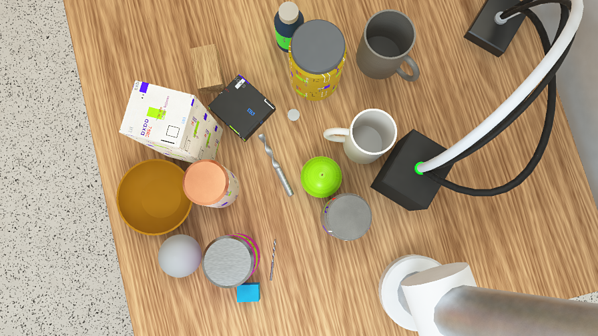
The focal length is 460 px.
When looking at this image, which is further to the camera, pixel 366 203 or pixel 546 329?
pixel 366 203

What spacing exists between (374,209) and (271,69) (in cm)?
29.5

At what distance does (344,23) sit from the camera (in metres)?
0.803

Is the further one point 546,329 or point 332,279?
point 332,279

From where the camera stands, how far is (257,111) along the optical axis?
2.490 ft

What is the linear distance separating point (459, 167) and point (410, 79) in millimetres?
169

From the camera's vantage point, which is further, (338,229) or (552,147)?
(552,147)

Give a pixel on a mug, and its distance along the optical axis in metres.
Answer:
(388, 42), 0.795 metres

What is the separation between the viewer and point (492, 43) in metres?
0.770

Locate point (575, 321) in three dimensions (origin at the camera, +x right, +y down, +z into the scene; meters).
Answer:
(0.204, 0.114, 0.341)

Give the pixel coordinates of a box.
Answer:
(241, 107)

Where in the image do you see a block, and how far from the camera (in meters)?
(248, 292), 0.722 meters

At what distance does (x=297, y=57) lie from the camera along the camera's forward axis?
2.104 ft

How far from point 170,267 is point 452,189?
424mm

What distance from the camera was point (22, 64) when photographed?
5.764 ft

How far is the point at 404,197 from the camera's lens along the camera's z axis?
676 millimetres

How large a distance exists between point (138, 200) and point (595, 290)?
761 millimetres

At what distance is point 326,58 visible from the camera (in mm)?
641

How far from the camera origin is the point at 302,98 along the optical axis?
2.584 feet

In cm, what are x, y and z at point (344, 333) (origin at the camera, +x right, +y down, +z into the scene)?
(7.4, 26.6, 74.2)

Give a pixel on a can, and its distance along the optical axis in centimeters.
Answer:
(210, 184), 64.8 centimeters
